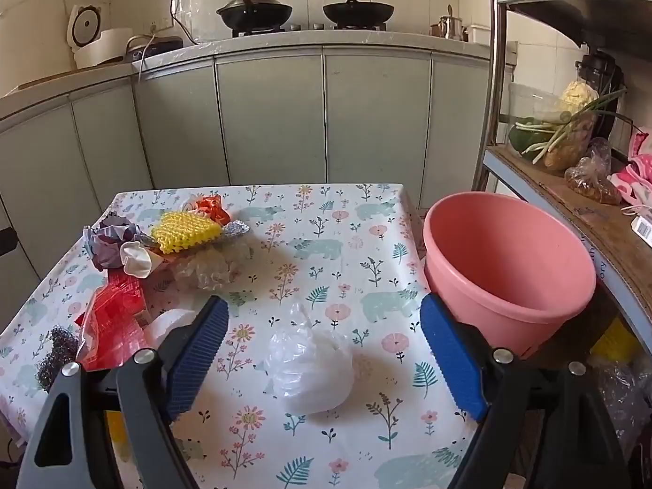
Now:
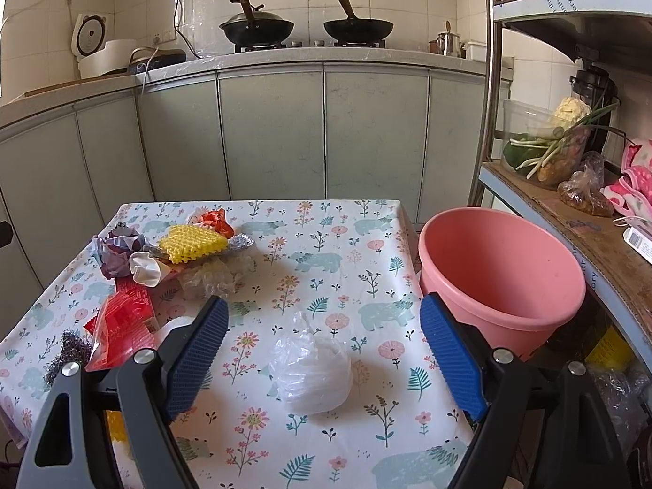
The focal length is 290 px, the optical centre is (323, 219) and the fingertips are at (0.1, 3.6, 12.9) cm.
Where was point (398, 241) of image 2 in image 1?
[401, 226]
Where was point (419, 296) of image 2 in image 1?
[424, 285]
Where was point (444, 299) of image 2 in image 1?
[446, 294]
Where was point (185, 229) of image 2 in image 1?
[177, 216]
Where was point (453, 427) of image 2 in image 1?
[460, 427]
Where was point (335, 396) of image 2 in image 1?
[335, 394]
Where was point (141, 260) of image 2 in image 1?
[132, 250]
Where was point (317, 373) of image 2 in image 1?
[315, 371]
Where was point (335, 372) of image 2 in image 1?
[335, 370]
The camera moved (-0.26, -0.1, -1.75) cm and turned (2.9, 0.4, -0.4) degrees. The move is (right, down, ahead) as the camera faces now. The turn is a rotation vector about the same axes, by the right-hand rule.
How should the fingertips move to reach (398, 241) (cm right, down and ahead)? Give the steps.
Match in image 1: (401, 226)
Lens distortion: small
With the camera's turn undone = (401, 226) rotated by (-2.9, -0.4, 0.4) degrees = (399, 241)
Parallax in x = 399 - 398 = 1 px, too small to triangulate
Depth ≈ 37.1 cm
Right of the camera = (x - centre x) × depth / focal length = (398 - 323) × 37.1 / 290 = 9.6 cm
Down from the camera = (y - centre y) × depth / focal length = (241 - 219) × 37.1 / 290 = 2.8 cm
Offset = (right, down, depth) - fingertips = (9.6, 2.8, 37.1) - (0.1, 3.6, 12.9) = (9.5, -0.8, 24.2) cm
Between the fingers? no
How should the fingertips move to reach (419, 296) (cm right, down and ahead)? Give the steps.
Match in image 1: (424, 285)
Lens distortion: small
With the camera's turn undone = (424, 285) rotated by (-2.9, -0.4, 0.4) degrees = (423, 301)
Parallax in y = 301 - 296 = 5 px, too small to triangulate
Depth ≈ 28.1 cm
Right of the camera ≈ 9.9 cm
Down from the camera ≈ 7.9 cm
Offset = (right, down, depth) - fingertips = (9.9, 7.9, 28.1) - (0.1, 3.6, 12.9) = (9.8, 4.3, 15.2) cm
Between the fingers? no
